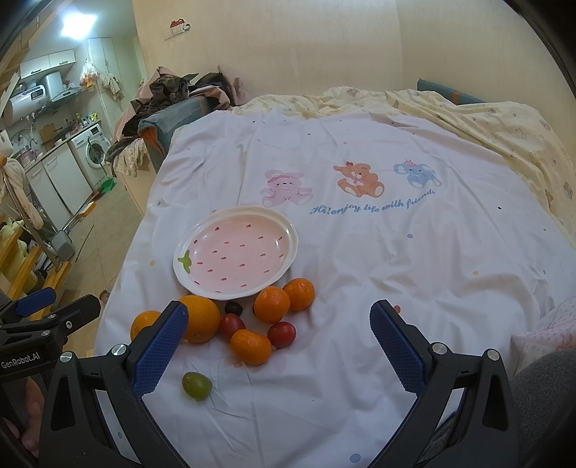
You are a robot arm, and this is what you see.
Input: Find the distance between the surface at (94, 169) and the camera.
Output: about 1.902 m
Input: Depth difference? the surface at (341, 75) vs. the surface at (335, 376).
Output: about 1.141 m
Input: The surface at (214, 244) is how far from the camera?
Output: about 0.379 m
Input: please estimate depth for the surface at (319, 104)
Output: about 0.982 m
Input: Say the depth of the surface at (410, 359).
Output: about 0.065 m
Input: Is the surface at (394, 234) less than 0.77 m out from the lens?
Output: yep
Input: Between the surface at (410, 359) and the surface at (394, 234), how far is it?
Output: about 0.305 m
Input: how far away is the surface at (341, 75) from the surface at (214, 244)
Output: about 1.703 m
